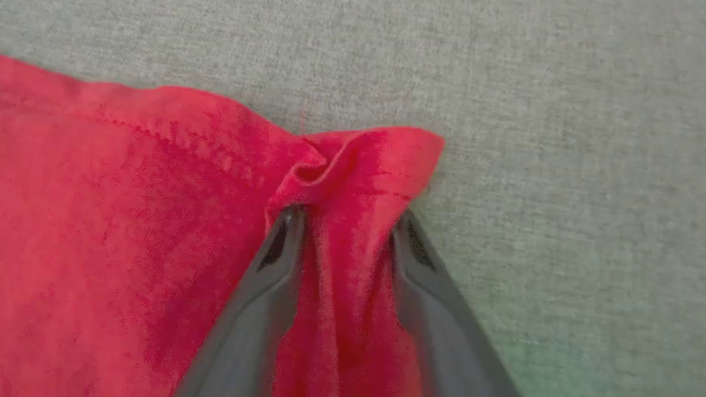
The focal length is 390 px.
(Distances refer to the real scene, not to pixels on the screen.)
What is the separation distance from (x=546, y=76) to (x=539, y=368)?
0.288 feet

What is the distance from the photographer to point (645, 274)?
0.107 meters

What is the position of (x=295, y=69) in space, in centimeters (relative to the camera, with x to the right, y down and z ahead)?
(-1.9, -4.2, 12.3)

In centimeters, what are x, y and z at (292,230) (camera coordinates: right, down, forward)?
(-1.5, 0.8, 9.3)

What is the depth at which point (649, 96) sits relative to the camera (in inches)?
4.89

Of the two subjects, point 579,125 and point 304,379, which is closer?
point 304,379

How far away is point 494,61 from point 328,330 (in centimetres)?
9.9

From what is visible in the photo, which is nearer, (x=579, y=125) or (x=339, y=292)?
(x=339, y=292)

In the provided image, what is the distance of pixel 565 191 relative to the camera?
11.5 centimetres

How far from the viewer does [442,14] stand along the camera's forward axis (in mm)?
131

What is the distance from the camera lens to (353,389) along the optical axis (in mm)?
98

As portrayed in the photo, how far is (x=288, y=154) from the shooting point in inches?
4.24

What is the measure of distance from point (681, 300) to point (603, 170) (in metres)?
0.040

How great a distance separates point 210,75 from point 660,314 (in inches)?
5.78

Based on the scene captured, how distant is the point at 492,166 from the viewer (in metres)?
0.117

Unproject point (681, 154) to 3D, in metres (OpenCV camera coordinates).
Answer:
(0.101, -0.014, 0.118)

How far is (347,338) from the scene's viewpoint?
0.315 feet

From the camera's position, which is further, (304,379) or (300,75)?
(300,75)

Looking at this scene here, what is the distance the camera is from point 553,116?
122 millimetres

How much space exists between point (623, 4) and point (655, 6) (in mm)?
12

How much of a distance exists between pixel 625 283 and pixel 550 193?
0.098ft
